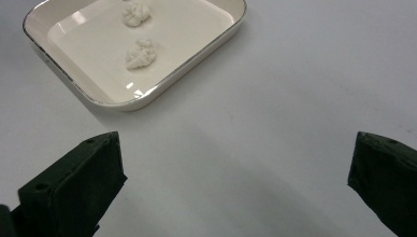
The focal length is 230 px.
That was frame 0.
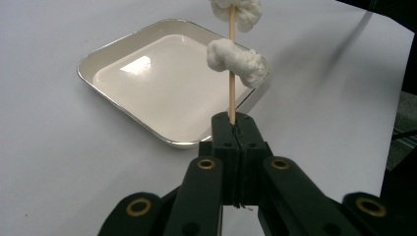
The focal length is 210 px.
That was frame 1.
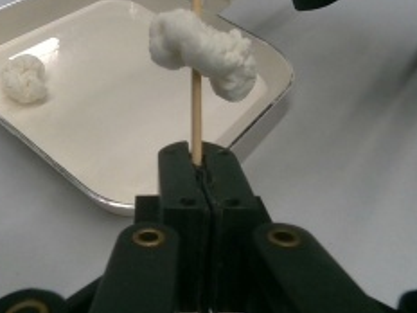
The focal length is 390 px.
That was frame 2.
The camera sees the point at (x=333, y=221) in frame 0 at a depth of 0.126 m.
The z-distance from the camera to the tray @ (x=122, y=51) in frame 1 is 0.233 m.
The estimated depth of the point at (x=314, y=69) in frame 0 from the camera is 0.181 m.
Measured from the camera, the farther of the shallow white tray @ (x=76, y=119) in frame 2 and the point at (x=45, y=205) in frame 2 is the shallow white tray @ (x=76, y=119) in frame 2.
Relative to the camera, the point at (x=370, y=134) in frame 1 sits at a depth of 0.205 m.
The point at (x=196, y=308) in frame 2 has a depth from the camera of 0.081 m.
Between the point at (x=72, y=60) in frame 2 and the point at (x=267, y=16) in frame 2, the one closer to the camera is the point at (x=72, y=60) in frame 2.
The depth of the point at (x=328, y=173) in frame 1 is 0.173 m.
